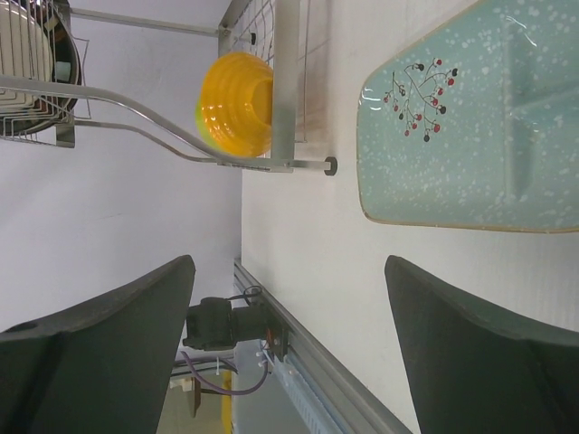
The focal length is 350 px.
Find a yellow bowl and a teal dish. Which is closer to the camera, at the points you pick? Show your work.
Yellow bowl: at (238, 85), depth ~ 39.6 cm
Teal dish: at (469, 117), depth ~ 23.8 cm
Depths: 23.8 < 39.6
Closer: teal dish
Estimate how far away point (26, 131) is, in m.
0.544
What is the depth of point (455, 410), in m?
0.085
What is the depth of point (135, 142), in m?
0.826
